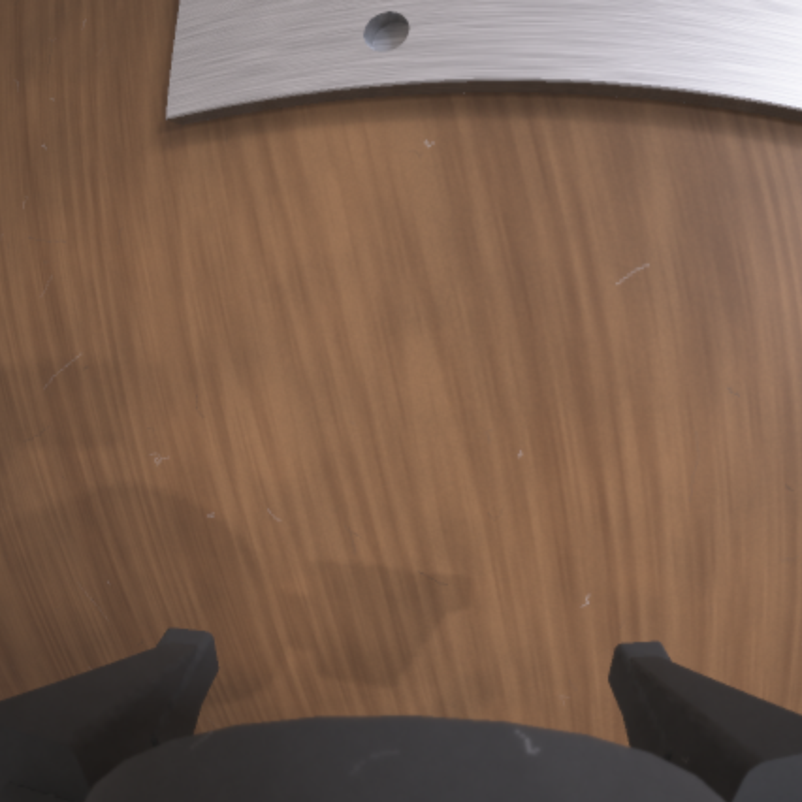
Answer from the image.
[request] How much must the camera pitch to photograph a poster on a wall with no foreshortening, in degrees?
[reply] About 70°.
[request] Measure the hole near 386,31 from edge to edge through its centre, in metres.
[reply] About 0.012 m.
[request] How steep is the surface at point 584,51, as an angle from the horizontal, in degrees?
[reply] About 0°.
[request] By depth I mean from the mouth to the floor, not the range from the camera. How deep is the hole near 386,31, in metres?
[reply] About 0.007 m.
